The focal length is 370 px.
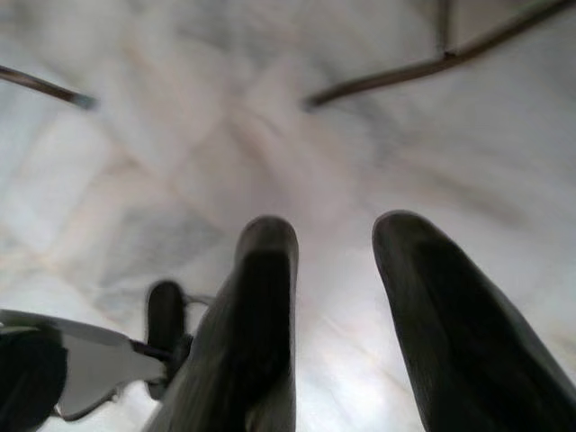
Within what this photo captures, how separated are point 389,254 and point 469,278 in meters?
0.02

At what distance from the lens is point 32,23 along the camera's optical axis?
2.739 ft

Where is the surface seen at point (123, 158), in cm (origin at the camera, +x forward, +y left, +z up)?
(68.0, 30.9, 10.2)

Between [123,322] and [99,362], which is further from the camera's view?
[123,322]

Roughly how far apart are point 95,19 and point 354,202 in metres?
0.73

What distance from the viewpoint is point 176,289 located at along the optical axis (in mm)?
544

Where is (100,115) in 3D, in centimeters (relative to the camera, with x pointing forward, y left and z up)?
(72.0, 37.5, 19.5)

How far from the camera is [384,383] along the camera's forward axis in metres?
0.61

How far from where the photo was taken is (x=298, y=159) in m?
0.65

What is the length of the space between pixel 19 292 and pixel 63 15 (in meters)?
0.63

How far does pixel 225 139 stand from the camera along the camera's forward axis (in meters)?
0.67

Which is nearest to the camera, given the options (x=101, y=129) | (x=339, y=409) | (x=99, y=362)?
(x=99, y=362)

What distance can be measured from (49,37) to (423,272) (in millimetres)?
1032

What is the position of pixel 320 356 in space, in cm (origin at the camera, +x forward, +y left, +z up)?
(61.5, -5.6, -24.4)

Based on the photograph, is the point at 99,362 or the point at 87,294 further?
the point at 87,294

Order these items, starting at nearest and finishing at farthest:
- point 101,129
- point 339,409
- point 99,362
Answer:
point 99,362 → point 339,409 → point 101,129

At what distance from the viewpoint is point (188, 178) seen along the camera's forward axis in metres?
0.67

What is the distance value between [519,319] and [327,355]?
59.6 centimetres

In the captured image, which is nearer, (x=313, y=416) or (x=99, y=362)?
(x=99, y=362)

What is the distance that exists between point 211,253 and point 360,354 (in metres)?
0.31

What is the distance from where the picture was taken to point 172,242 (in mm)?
654

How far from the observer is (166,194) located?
66.3 centimetres

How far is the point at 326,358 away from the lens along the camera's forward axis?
0.61 m
